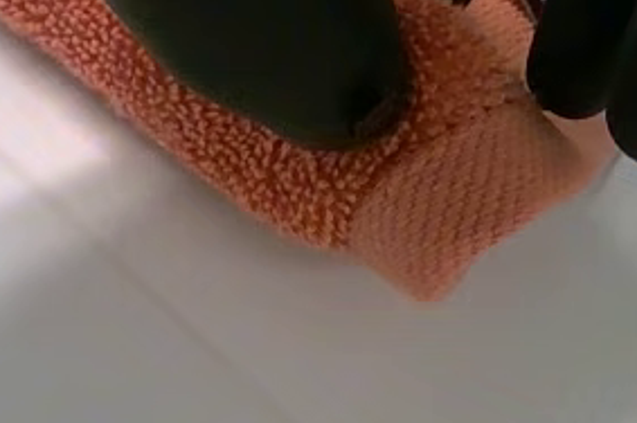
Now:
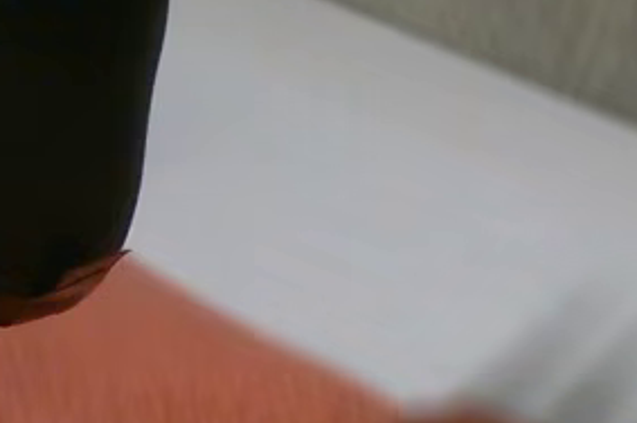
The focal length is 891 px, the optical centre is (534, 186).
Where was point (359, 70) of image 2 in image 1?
out of view
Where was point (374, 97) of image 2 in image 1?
out of view
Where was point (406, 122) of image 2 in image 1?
out of view
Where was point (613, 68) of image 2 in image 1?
out of view
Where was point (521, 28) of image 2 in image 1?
out of view
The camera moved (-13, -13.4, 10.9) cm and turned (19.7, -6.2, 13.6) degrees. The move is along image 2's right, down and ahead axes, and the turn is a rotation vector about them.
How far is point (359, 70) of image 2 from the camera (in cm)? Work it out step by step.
Same point in image 1: out of view, so can't triangulate
Depth ≈ 52.3 cm
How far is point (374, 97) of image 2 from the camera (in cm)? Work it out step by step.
Same point in image 1: out of view, so can't triangulate
Depth ≈ 48.5 cm
